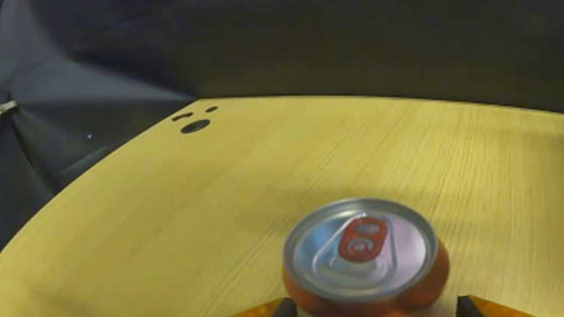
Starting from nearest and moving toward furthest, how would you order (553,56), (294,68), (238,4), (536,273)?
1. (536,273)
2. (553,56)
3. (238,4)
4. (294,68)

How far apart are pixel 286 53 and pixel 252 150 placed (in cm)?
20.6

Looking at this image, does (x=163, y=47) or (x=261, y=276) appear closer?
(x=261, y=276)

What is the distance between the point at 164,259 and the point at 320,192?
0.163 m

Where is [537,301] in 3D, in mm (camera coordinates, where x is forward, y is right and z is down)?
(117, 156, 99)

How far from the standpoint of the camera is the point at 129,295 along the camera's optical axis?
0.220m

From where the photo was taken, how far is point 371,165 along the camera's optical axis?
29.3 cm

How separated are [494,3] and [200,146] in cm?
43.2

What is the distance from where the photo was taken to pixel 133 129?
0.678 m

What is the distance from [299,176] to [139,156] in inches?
12.08

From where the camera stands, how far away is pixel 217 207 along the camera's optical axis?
0.290 meters

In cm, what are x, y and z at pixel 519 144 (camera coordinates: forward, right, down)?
(26.8, 26.4, -2.9)

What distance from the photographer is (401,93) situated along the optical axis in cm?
43.7

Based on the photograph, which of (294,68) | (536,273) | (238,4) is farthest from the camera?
(294,68)

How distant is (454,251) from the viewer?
7.02 inches

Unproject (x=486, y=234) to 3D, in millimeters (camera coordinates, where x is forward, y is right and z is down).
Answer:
(181, 149, 61)

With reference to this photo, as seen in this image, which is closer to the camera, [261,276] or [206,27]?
[261,276]

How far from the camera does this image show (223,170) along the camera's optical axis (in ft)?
1.150

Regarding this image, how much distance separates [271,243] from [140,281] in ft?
0.451

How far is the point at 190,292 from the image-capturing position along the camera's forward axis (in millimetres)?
207

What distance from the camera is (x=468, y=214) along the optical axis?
0.204m

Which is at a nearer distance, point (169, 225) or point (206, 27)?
point (169, 225)

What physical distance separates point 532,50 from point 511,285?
1.070 ft
